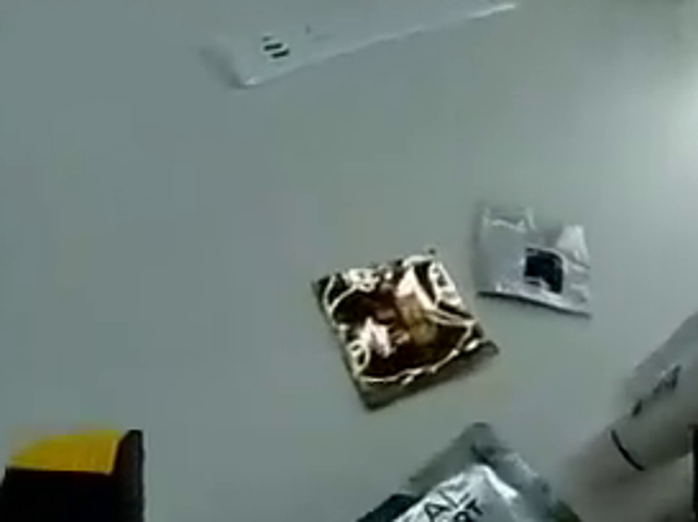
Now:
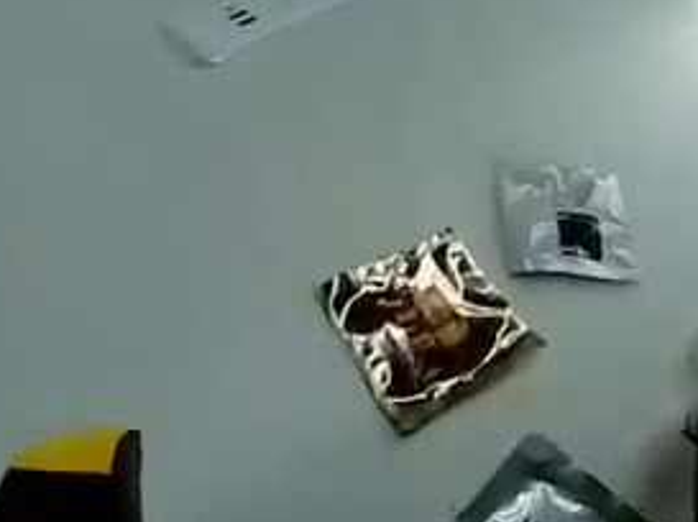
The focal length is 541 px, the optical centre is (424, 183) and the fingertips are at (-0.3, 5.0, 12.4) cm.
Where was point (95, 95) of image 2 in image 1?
[137, 98]
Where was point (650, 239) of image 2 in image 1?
[608, 283]
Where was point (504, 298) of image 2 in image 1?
[470, 311]
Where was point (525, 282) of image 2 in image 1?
[490, 301]
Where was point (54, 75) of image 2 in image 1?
[99, 74]
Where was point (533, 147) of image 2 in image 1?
[515, 192]
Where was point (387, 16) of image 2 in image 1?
[404, 66]
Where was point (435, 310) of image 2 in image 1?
[412, 313]
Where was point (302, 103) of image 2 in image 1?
[321, 131]
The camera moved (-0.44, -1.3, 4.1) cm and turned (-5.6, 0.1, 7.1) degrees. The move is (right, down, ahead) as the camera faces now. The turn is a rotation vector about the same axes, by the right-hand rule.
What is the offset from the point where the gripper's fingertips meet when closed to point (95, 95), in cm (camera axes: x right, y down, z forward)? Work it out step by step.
Match in image 1: (137, 98)
Lens distortion: too large to triangulate
Estimated depth ≈ 23.9 cm
Right of the camera ≈ -17.0 cm
Down from the camera ≈ -4.5 cm
Offset = (right, down, depth) − fingertips = (-17.0, -4.5, 23.9) − (-0.3, 5.0, 12.4) = (-16.7, -9.5, 11.5) cm
Between the fingers? no
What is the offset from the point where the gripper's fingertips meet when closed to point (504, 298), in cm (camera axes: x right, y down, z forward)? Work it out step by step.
Match in image 1: (470, 311)
Lens distortion: small
Without the rotation = (470, 311) rotated by (5.6, -0.1, -7.1) degrees = (480, 250)
Disparity in y = 250 − 298 = -48 px
Pixels from centre = 250 − 183 = 67 px
Depth = (focal length × move down − pixels from centre × move ahead) ÷ disparity = (541 × (-1.3) − 67 × 4.1) ÷ (-48) = (-703.3 − 274.7) ÷ (-48) = -978 ÷ (-48) = 20.4 cm
Right of the camera = (x − centre x) × depth ÷ focal length = (504 − 424) × 20.4 ÷ 541 = 3.0 cm
Down from the camera = (y − centre y) × depth ÷ focal length = (298 − 183) × 20.4 ÷ 541 = 4.3 cm
Offset = (right, down, depth) − fingertips = (3.0, 4.3, 20.4) − (-0.3, 5.0, 12.4) = (3.3, -0.7, 8.0) cm
Between the fingers? no
